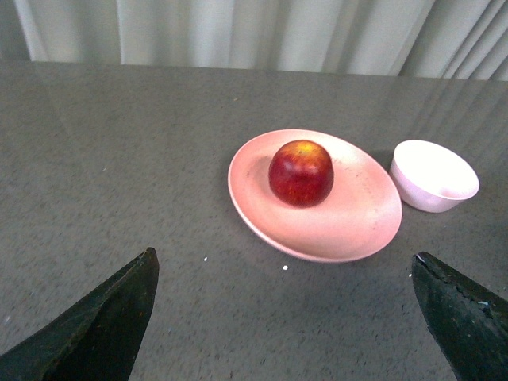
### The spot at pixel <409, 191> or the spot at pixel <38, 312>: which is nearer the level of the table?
The spot at pixel <38, 312>

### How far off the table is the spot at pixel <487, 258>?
Approximately 0.0 centimeters

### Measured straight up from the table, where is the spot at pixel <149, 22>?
Approximately 7.4 centimeters

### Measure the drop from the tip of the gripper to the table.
Approximately 20.4 centimeters

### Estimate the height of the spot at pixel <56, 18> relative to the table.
Approximately 7.0 centimeters

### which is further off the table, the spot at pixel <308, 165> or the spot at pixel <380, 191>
The spot at pixel <308, 165>

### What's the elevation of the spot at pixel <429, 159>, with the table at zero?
Approximately 2.3 centimeters

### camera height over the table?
Approximately 29.0 centimeters

